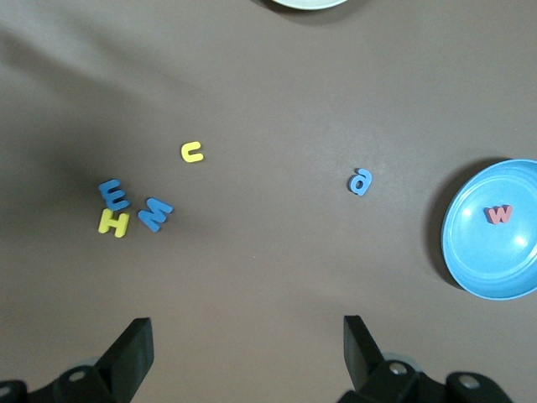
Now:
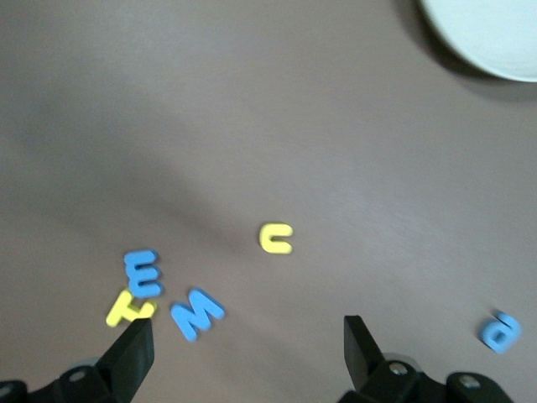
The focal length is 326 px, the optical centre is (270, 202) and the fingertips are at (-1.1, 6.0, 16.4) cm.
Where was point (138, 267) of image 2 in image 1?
[110, 191]
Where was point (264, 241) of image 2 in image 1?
[185, 156]
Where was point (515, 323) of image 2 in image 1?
[367, 173]
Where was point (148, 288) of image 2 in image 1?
[120, 203]
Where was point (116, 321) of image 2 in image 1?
[105, 230]
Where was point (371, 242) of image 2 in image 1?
[256, 140]
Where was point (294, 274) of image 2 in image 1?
[210, 173]
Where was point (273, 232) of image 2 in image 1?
[189, 148]
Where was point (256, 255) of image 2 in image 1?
[182, 166]
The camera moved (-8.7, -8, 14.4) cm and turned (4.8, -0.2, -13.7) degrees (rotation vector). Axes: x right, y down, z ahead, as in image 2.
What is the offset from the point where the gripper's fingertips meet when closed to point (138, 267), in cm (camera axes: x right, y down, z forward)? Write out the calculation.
In image 1: (110, 191)
Lens distortion: small
Without the rotation = (110, 191) rotated by (-4.8, 0.2, 13.7) degrees = (116, 181)
Shift in y = 181 - 267 = -86 px
Pixels from centre = 181 - 202 = -21 px
Depth = (focal length · move down - pixels from centre · move ahead) / shift = (326 · (-8) - (-21) · 14.4) / (-86) = (-2608 - (-302.4)) / (-86) = -2305.6 / (-86) = 26.8 cm
Right of the camera = (x - centre x) · depth / focal length = (138 - 270) · 26.8 / 326 = -10.9 cm
Down from the camera = (y - centre y) · depth / focal length = (267 - 202) · 26.8 / 326 = 5.3 cm
From the fingertips = (right, down, depth) - fingertips = (-10.9, 5.3, 26.8) - (-1.1, 6.0, 16.4) = (-9.8, -0.7, 10.4) cm
Between the fingers? no
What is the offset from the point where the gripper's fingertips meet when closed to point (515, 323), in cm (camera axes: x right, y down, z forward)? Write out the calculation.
In image 1: (367, 173)
Lens distortion: small
Without the rotation = (367, 173) rotated by (-4.8, 0.2, 13.7) degrees = (369, 224)
Shift in x = 369 - 515 = -146 px
Pixels from centre = 369 - 270 = 99 px
Depth = (focal length · move right - pixels from centre · move ahead) / shift = (326 · (-8.7) - 99 · 14.4) / (-146) = (-2836.2 - 1425.6) / (-146) = -4261.8 / (-146) = 29.2 cm
Right of the camera ≈ 22.3 cm
Down from the camera ≈ 11.0 cm
From the fingertips = (right, down, depth) - fingertips = (22.3, 11.0, 29.2) - (-1.1, 6.0, 16.4) = (23.4, 5.0, 12.8) cm
Between the fingers? no
